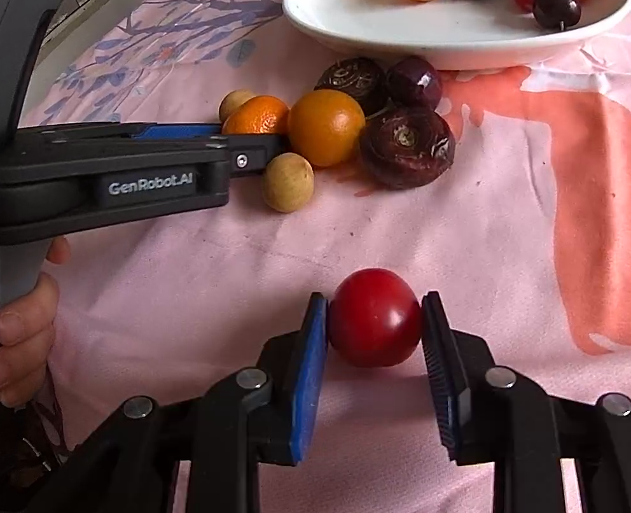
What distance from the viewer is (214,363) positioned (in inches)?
5.88

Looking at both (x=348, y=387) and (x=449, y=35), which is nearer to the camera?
(x=348, y=387)

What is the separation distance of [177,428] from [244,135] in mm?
122

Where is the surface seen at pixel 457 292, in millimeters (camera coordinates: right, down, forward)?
(50, 14, 134)

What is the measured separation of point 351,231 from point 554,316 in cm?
8.7

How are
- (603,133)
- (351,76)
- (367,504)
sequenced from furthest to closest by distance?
(351,76) → (603,133) → (367,504)

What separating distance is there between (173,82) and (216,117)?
9.1 centimetres

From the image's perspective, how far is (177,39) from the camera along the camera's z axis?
35.1 cm

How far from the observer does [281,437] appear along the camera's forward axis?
2.89 inches

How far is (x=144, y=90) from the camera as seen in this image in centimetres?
30.3

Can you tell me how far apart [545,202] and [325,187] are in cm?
9.7

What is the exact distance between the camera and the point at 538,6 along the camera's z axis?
17.1 cm

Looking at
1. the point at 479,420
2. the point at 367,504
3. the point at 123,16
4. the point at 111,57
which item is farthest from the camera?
the point at 123,16

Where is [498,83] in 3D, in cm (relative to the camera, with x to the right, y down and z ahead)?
(9.7, -9.2, 17.8)

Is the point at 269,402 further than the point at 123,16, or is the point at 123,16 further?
the point at 123,16

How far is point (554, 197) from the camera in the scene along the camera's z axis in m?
0.14

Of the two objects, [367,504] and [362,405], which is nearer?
[367,504]

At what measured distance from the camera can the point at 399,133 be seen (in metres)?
0.15

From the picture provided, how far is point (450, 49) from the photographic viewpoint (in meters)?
0.15

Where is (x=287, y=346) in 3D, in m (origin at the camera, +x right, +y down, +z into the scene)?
(-0.008, 0.024, 0.102)

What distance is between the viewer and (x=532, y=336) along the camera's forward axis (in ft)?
0.38

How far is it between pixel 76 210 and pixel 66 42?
1.39m

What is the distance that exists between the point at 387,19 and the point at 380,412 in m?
0.24
